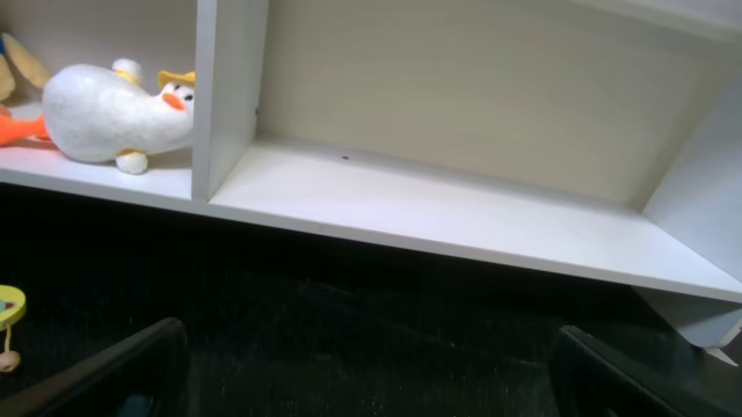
> How far must the arm move sideways so the gripper is aligned with the white duck at x=111, y=123?
1) right 19.7cm
2) left 19.7cm
2)
> How far is the white duck at x=111, y=123 in front of your fingers, counting only the direction they point?
1) 9.4cm
2) 44.1cm
3) 4.3cm
4) 20.4cm
4)
